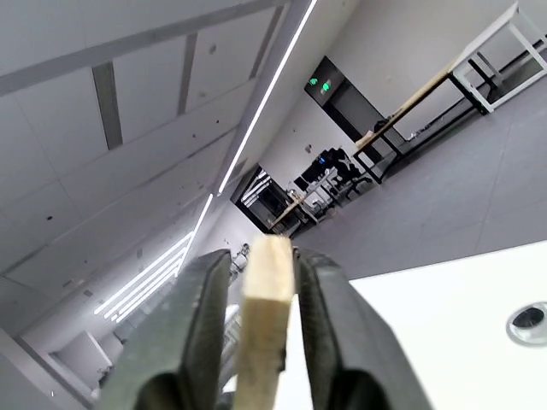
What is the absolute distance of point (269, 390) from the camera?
0.080 meters

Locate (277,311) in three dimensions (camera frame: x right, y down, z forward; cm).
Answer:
(0.2, 2.6, 7.7)

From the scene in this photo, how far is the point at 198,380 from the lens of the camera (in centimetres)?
5.5

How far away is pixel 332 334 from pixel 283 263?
35 mm

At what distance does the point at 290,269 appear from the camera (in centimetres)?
8.8

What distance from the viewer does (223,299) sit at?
85 mm

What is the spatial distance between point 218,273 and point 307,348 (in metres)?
0.039

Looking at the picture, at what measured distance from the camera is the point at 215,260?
83 mm

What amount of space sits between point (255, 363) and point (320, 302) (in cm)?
3.1

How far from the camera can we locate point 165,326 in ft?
0.186

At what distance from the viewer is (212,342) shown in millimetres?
74

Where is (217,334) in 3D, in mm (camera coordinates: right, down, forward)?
(-17, 34, 81)

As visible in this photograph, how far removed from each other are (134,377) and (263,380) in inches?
1.72

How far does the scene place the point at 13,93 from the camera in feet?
4.848

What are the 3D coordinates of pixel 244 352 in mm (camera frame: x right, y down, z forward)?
(-9, 41, 82)

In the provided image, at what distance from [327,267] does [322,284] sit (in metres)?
0.010

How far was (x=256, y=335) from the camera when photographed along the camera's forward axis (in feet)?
0.264

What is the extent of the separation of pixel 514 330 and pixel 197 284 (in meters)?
0.377
